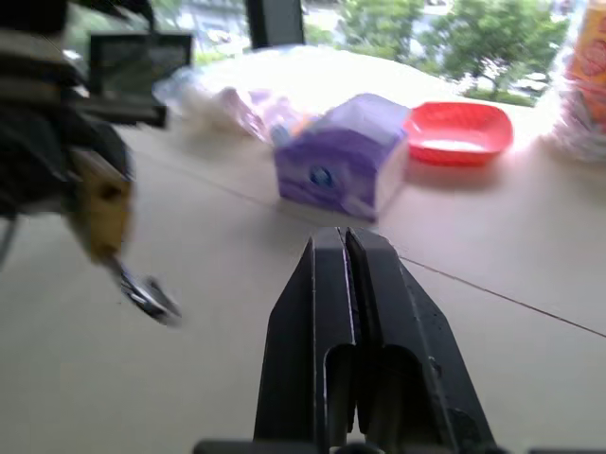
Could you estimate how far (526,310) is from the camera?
0.286 meters

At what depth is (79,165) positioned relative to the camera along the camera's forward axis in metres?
0.147

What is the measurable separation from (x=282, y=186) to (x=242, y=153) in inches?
5.81

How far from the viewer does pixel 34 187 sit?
145mm

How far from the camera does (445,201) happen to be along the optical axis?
16.33 inches

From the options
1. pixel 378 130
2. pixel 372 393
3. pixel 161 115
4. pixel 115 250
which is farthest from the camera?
pixel 378 130

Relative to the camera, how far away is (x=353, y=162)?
1.239 ft

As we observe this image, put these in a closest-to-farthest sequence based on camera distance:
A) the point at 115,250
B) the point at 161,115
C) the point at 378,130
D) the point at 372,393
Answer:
1. the point at 372,393
2. the point at 115,250
3. the point at 161,115
4. the point at 378,130

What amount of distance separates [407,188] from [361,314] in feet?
1.319

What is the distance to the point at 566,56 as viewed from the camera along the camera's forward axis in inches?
18.82

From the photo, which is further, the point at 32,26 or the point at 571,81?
the point at 571,81

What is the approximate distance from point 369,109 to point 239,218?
197 millimetres

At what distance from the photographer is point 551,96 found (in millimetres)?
507

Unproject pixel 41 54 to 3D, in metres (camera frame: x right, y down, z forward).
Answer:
(-0.113, -0.076, 0.161)

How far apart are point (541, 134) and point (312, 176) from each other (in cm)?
35.4

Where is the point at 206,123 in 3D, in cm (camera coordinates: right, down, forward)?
(-15.7, -17.7, 63.5)

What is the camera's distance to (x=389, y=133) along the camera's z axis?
0.400 metres

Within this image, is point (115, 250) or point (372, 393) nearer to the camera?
point (372, 393)

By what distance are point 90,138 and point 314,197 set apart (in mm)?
287

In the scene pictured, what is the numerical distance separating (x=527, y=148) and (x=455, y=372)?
537mm

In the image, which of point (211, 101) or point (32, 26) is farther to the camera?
point (211, 101)

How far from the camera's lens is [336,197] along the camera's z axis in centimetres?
40.8

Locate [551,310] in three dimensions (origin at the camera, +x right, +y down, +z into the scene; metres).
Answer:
(0.193, 0.064, 0.283)
